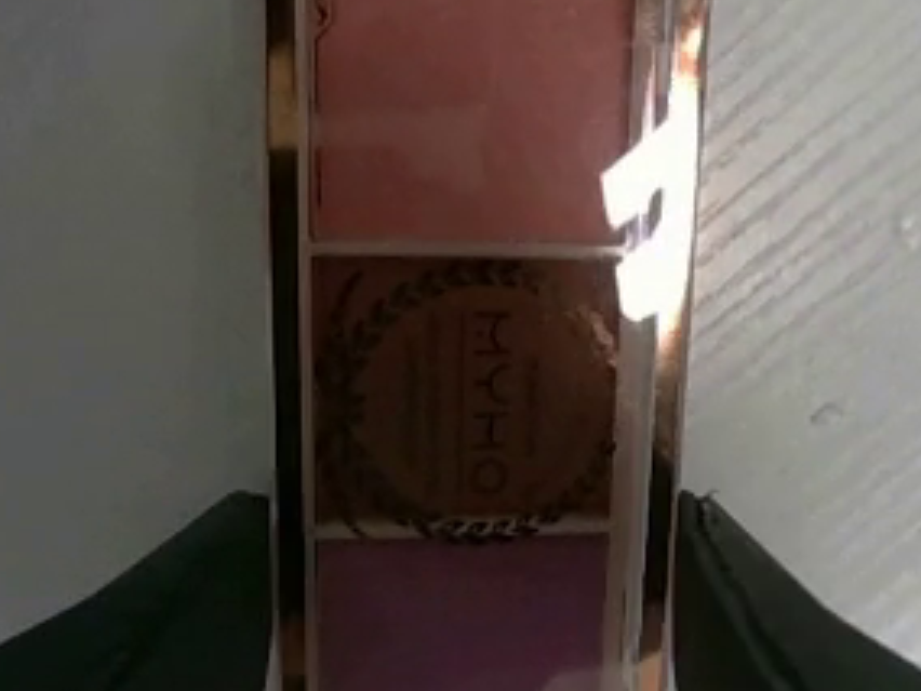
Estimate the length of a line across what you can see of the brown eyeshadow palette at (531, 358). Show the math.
True size ≈ 4.5 cm
Opposite edges: (277, 358), (682, 358)
Size in pixels = 682 - 277 = 405 px
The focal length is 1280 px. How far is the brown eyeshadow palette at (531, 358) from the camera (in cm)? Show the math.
Depth = focal length × true size / size in pixels = 1280 × 4.5 / 405 = 14.2 cm
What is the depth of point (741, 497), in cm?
15.6
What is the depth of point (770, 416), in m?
0.15
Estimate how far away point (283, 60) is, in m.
0.13
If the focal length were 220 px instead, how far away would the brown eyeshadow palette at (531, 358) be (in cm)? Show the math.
Depth = focal length × true size / size in pixels = 220 × 4.5 / 405 = 2.4 cm
